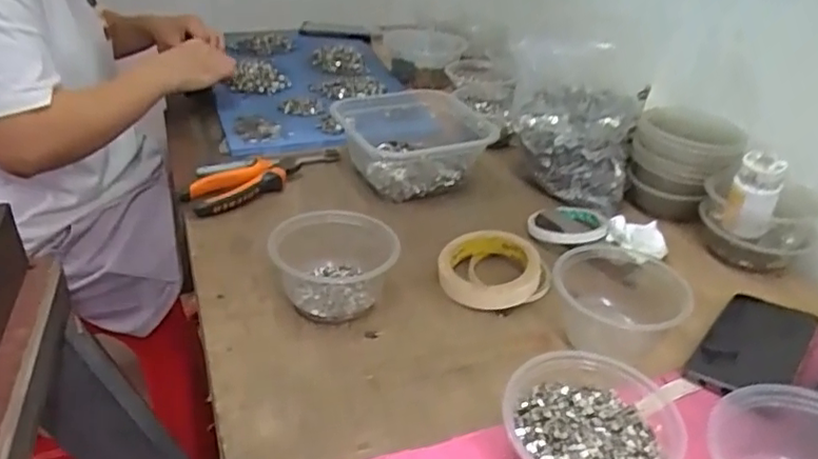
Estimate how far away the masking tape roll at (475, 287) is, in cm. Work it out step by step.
Edge pixels: (437, 273), (548, 273)
True span across the line of sight ≈ 11.1 cm
Span in pixels = 548 − 437 = 111 px
Focal length ≈ 630 px
Depth = focal length × true span ÷ span in pixels = 630 × 11.1 ÷ 111 = 63.0 cm
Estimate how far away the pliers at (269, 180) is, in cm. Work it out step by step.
Edge pixels: (182, 201), (337, 150)
True span across the line of sight ≈ 20.0 cm
Span in pixels = √((337 − 182)² + (201 − 150)²) = 163 px
Depth = focal length × true span ÷ span in pixels = 630 × 20.0 ÷ 163 = 77.3 cm
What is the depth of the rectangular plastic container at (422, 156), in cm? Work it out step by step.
Edge pixels: (348, 154), (500, 131)
True span across the line of sight ≈ 20.0 cm
Span in pixels = √((500 − 348)² + (154 − 131)²) = 154 px
Depth = focal length × true span ÷ span in pixels = 630 × 20.0 ÷ 154 = 81.8 cm
